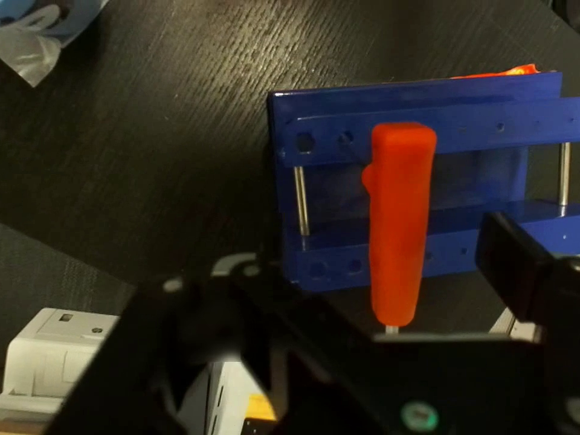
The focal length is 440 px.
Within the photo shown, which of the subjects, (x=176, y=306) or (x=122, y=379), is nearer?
(x=122, y=379)

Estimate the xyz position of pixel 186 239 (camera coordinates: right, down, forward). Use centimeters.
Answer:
(-7.6, 1.6, 33.1)

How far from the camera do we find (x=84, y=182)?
0.317 metres

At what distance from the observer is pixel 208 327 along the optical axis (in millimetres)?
113

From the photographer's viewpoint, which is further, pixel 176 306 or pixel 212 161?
pixel 212 161

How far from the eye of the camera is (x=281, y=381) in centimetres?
10.1

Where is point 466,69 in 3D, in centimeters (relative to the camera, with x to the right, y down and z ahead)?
(13.1, -11.0, 32.4)

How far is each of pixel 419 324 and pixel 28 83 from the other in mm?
337

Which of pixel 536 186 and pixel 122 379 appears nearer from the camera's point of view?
pixel 122 379

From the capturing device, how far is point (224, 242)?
334 mm

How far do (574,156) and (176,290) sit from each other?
0.359m

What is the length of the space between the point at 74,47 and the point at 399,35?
221 millimetres

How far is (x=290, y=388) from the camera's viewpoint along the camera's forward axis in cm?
9.8

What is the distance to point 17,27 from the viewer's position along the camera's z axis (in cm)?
21.5

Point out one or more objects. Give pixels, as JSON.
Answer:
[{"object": "dark-blue holder", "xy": [469, 128]}]

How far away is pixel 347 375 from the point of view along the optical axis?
7.3 cm

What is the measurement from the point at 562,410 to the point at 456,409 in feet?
0.053

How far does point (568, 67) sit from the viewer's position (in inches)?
13.08
